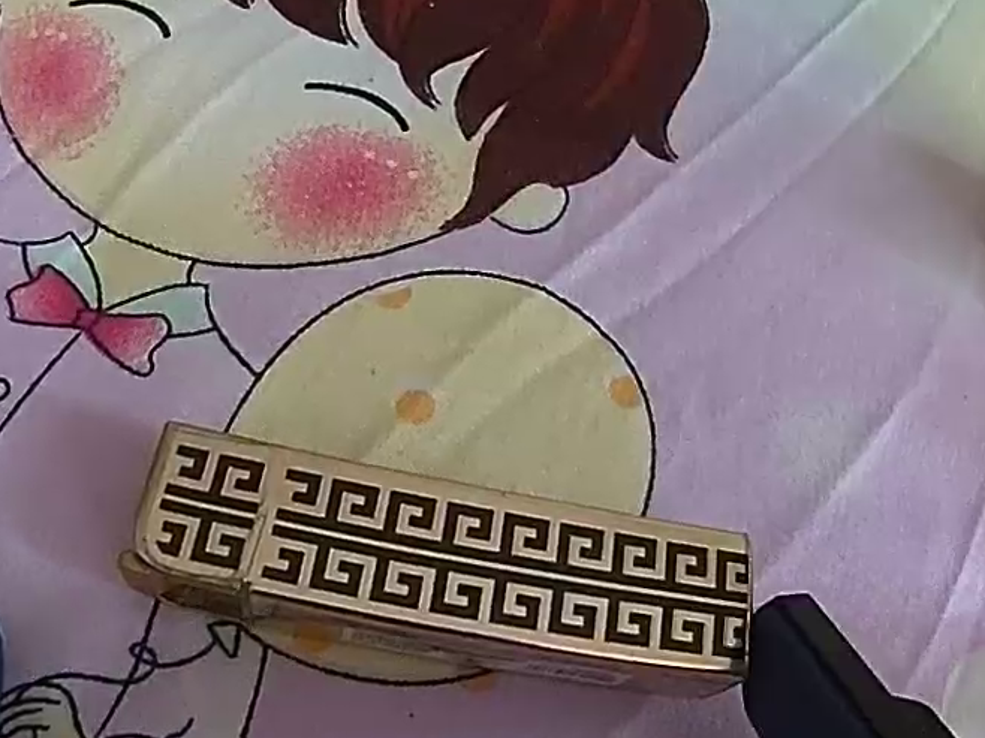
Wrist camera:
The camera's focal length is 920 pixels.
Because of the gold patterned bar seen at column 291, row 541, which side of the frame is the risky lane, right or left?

Left.

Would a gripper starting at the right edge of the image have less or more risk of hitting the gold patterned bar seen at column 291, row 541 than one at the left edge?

Less.

